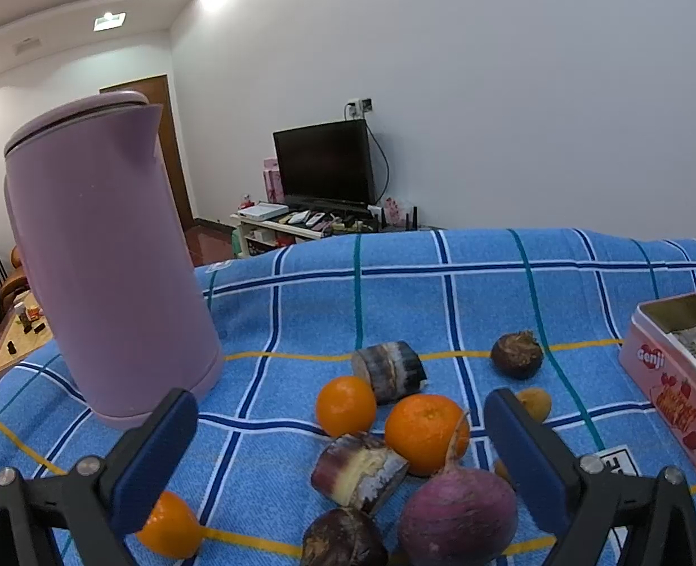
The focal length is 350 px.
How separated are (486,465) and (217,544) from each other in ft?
0.501

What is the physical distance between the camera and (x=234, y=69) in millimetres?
2398

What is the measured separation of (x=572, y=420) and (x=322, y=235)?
5.121ft

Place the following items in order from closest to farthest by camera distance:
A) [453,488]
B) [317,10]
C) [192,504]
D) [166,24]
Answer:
[453,488] → [192,504] → [317,10] → [166,24]

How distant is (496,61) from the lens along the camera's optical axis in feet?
3.542

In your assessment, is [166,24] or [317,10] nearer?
[317,10]

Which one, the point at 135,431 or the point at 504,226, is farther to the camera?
the point at 504,226

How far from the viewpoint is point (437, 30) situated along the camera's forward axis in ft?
3.886

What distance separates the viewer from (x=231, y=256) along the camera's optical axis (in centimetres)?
302.1

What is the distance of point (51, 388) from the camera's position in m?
0.218

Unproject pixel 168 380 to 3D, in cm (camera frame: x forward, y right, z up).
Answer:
(21.7, -12.9, -7.0)

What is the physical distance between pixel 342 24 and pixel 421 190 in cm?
105.4

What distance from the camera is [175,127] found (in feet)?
12.050

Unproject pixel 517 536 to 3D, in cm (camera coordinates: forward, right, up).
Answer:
(11.8, 8.3, -12.1)

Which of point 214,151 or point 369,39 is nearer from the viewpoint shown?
point 369,39

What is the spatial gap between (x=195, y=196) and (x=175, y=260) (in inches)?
170.51

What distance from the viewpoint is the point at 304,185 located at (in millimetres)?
2040

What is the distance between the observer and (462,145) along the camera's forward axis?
1.363 meters

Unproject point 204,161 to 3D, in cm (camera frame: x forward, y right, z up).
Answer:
(344.0, -159.6, 136.7)

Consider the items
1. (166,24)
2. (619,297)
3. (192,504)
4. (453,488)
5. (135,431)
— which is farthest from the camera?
(166,24)

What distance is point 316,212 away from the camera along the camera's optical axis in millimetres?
1976

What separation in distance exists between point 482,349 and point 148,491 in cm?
24.9

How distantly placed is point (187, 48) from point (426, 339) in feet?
13.826
